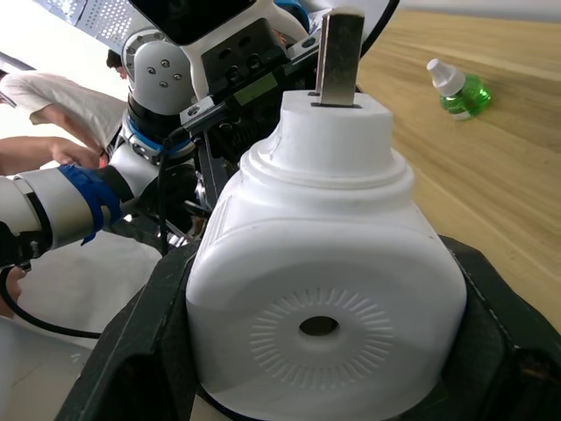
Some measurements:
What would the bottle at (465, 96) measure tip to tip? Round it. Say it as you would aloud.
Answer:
Eight centimetres
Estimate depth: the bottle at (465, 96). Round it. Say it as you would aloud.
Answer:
Thirty-six centimetres
